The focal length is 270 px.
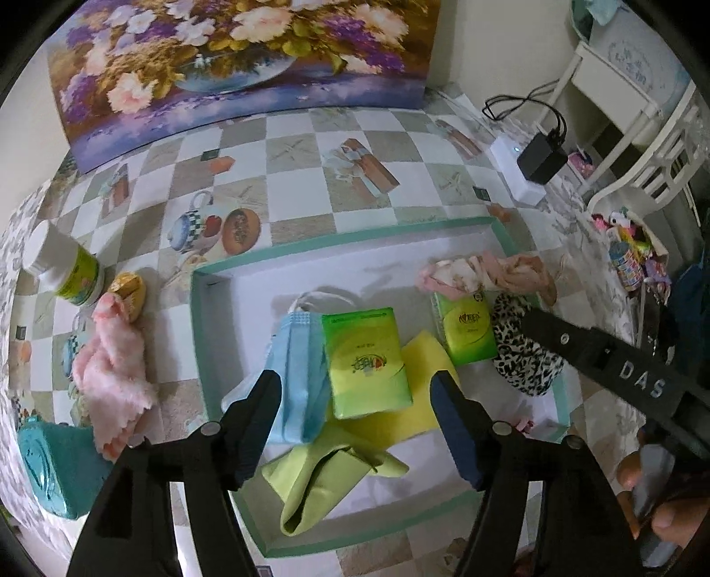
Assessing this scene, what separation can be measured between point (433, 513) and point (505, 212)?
334 mm

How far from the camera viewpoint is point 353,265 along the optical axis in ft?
0.77

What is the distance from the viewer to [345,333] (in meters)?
0.16

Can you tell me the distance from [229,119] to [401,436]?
1.419 ft

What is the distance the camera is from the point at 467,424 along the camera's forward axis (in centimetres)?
7.8

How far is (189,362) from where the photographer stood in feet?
0.64

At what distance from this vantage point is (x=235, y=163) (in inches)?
10.38

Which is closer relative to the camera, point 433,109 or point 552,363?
point 552,363

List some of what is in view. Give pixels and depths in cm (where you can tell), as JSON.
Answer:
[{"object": "yellow cloth", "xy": [421, 381], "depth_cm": 17.9}, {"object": "green tissue pack", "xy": [364, 359], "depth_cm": 15.7}, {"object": "green-labelled white bottle", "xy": [66, 270]}, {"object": "flower painting", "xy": [239, 57]}, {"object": "peach-pink cloth", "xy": [488, 273], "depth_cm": 19.7}, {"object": "fluffy pink cloth", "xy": [115, 368]}]

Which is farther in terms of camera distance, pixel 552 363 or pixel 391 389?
pixel 552 363

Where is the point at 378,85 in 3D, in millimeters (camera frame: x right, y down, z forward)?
(36, -321, 303)

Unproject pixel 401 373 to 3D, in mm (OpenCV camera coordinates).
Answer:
(29, 41, 158)

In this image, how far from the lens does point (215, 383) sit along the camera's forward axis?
18.4 cm

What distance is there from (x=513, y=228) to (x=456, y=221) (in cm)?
11.1

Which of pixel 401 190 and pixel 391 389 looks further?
pixel 401 190

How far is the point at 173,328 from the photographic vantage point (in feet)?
0.66

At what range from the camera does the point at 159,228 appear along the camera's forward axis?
22.9cm

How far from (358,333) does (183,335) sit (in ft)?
0.51
